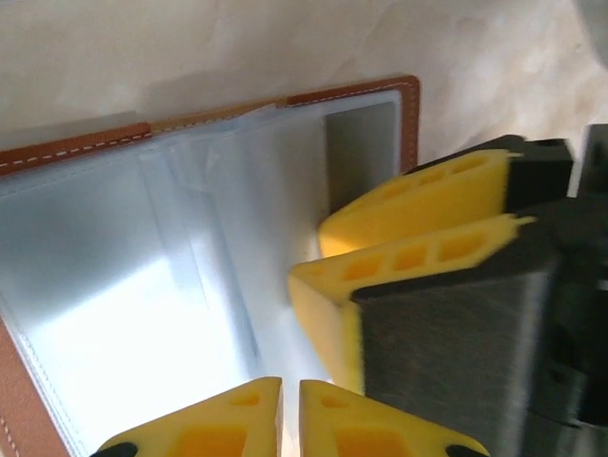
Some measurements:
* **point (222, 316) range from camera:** 14.4 centimeters.
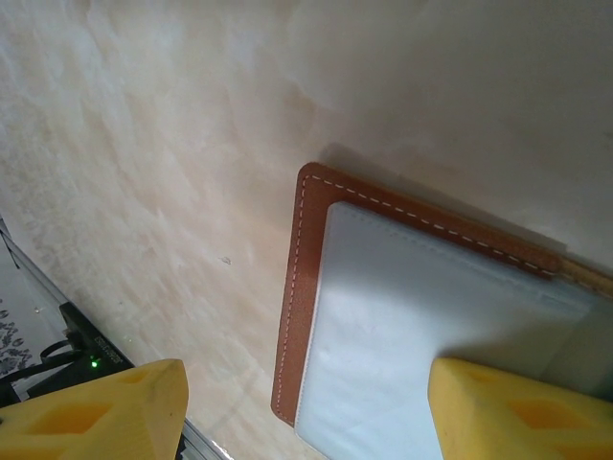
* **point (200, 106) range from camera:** 11.8 centimeters.
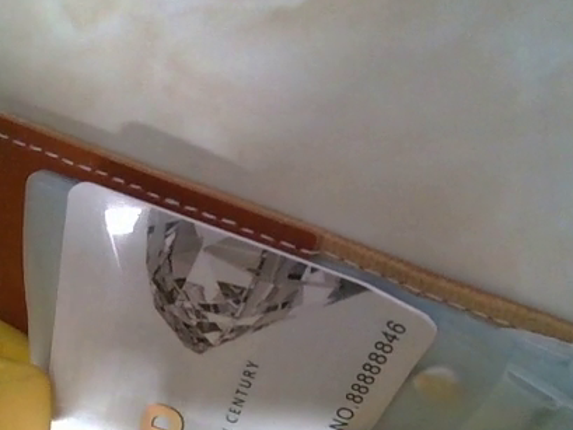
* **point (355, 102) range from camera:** 7.2 centimeters.
